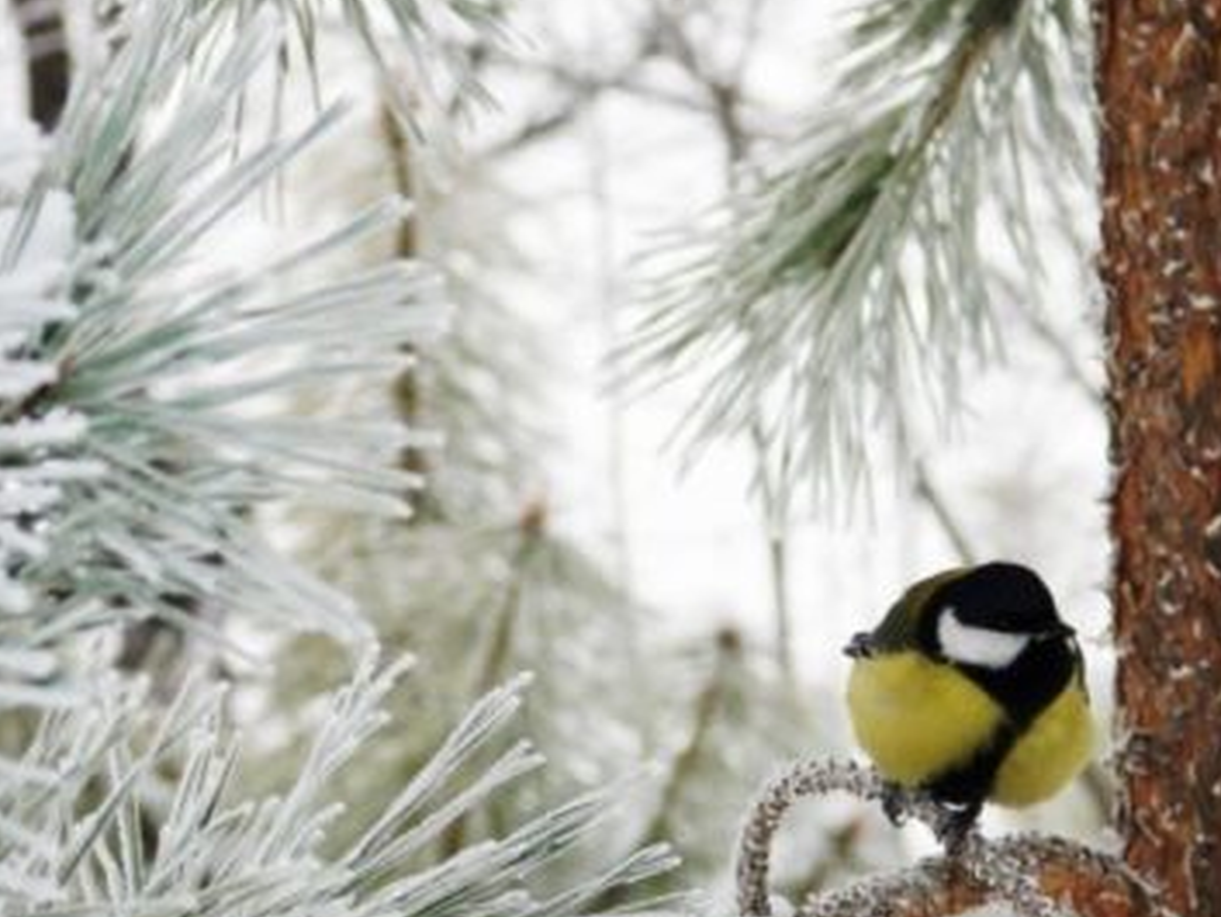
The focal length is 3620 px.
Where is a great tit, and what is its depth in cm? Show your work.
Position in the image: (973, 693)
Endpoints: (963, 569), (963, 839)
Apparent span = 839 − 569 = 270 px
Actual span ≈ 7.5 cm
Depth = focal length × actual span ÷ apparent span = 3620 × 7.5 ÷ 270 = 100.6 cm
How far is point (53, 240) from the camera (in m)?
0.626
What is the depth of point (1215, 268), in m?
0.909
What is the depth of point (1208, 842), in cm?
88.9
